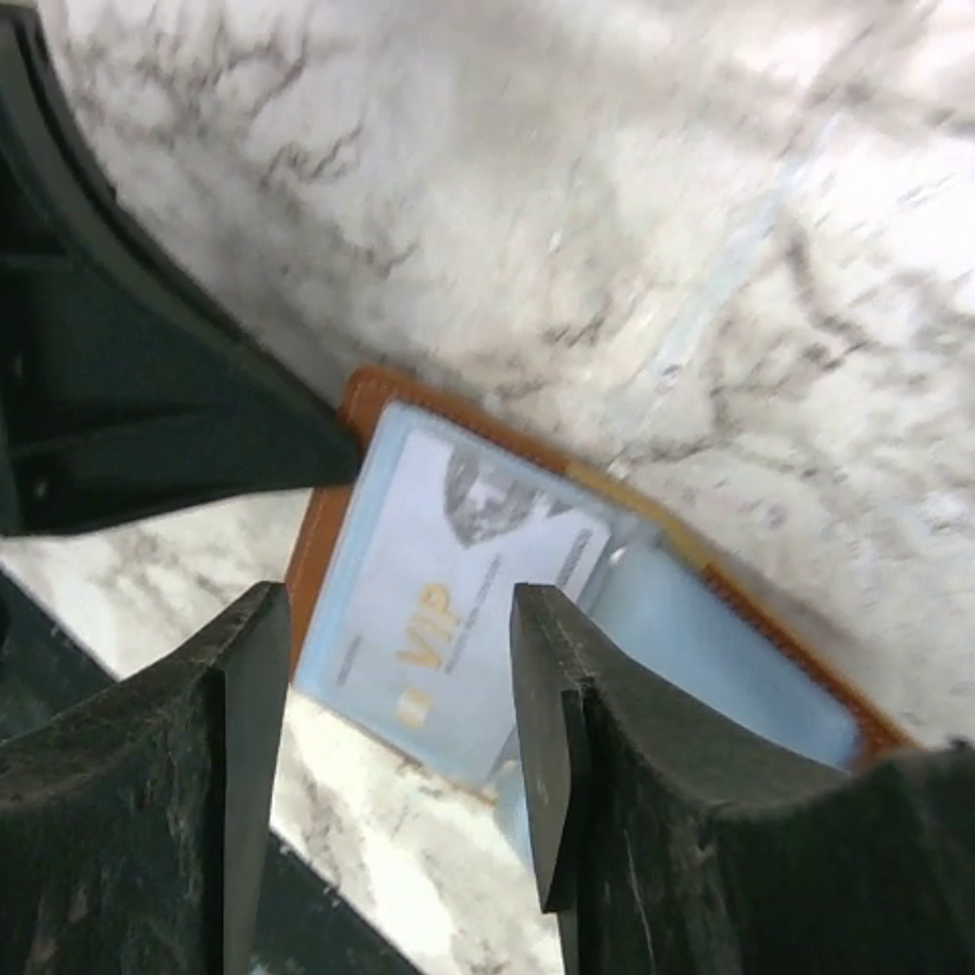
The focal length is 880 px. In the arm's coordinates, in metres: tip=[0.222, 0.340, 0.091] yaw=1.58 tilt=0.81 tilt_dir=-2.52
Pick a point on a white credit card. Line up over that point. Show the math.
White credit card: at (470, 523)
Where the gripper would land: (562, 511)
Gap right in the picture ≈ -0.023 m
Gap up in the picture ≈ -0.006 m
Picture right, in the arm's axes = (cos(yaw), sin(yaw)) = (cos(1.58), sin(1.58)) = (-0.009, 1.000)
Picture up, in the arm's axes = (-sin(yaw), cos(yaw)) = (-1.000, -0.009)
Move = gap right × picture right + gap up × picture up = -0.023 × (-0.009, 1.000) + (-0.006) × (-1.000, -0.009) = (0.006, -0.023) m
Target = tip + move = (0.222, 0.340) + (0.006, -0.023) = (0.228, 0.317) m
Distance to move = √(0.006² + (-0.023)²) = 0.024 m
Lined up before the move (within 0.02 m)? 0.024 ≥ 0.02, so no
